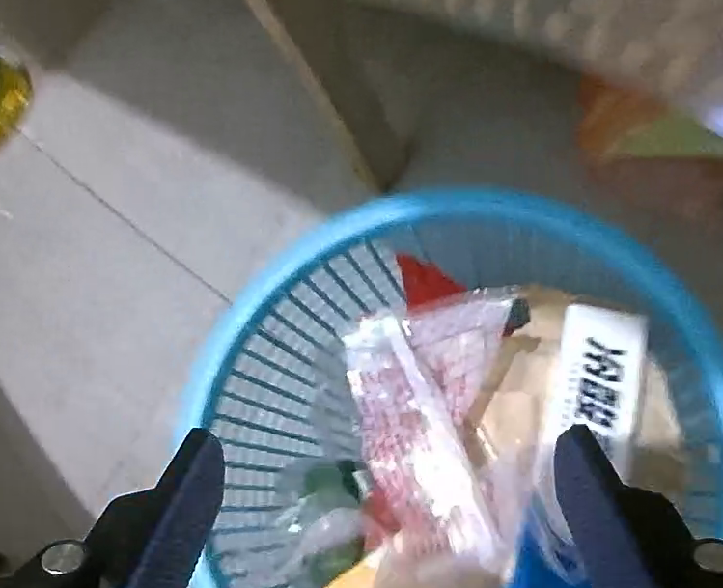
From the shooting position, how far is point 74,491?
1.669ft

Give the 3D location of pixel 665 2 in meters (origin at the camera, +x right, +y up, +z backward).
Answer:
(0.064, 0.062, -0.103)

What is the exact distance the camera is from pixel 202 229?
1.880ft

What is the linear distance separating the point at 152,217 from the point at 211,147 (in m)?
0.10

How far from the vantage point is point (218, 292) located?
0.54 m

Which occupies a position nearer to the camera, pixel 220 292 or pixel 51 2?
pixel 220 292

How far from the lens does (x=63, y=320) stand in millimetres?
594

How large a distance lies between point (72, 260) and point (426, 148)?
415 millimetres

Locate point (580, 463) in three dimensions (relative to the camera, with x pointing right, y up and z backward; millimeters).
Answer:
(40, -31, -101)

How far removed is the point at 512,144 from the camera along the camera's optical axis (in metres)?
0.48

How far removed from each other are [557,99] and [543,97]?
0.50 inches

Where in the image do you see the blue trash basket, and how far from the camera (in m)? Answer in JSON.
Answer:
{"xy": [232, 332], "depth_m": 0.315}

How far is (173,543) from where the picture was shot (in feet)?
0.27

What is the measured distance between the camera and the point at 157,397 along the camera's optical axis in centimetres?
51.9

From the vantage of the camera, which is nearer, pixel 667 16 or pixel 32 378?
pixel 667 16

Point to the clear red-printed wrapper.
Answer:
(415, 421)

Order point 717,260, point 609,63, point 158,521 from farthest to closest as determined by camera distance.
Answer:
point 717,260 → point 609,63 → point 158,521

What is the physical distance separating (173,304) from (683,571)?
536 mm

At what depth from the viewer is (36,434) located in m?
0.55
